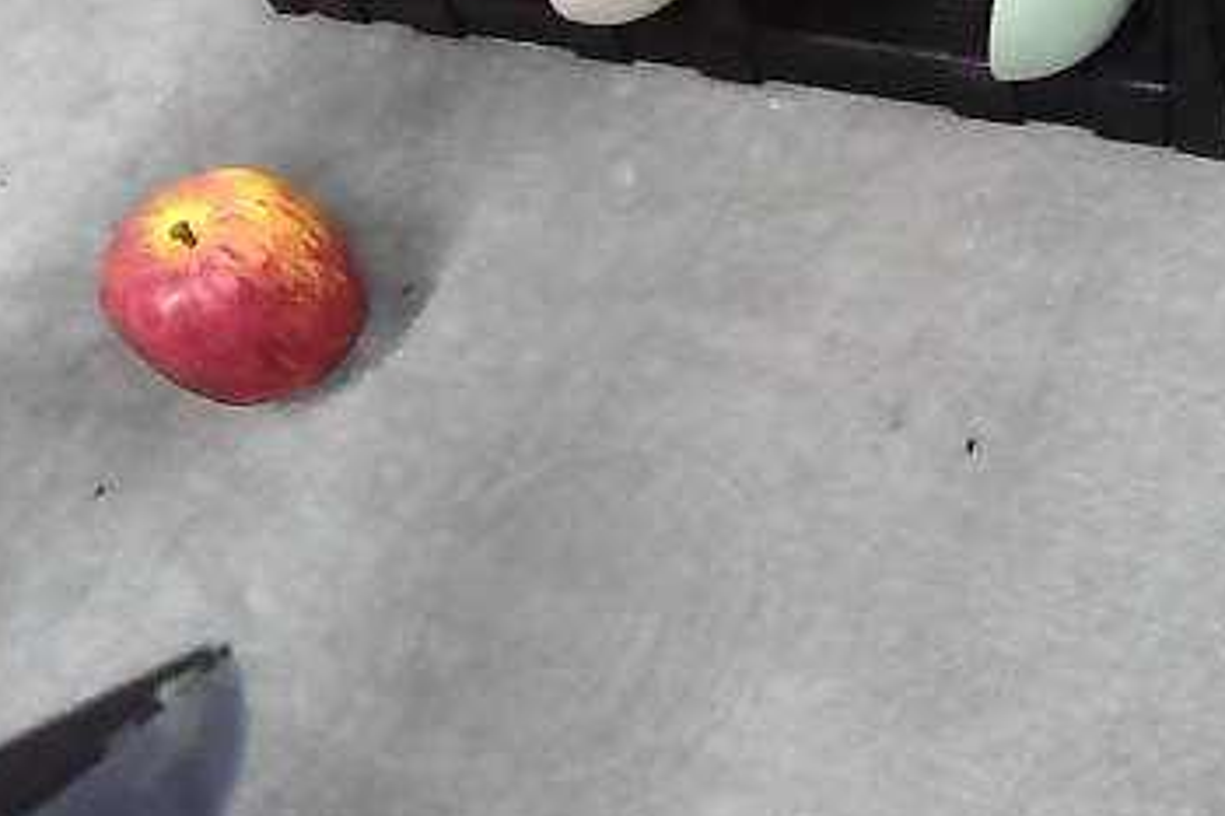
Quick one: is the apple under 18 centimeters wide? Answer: Yep
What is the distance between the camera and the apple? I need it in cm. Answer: Looks like 48.3 centimeters.
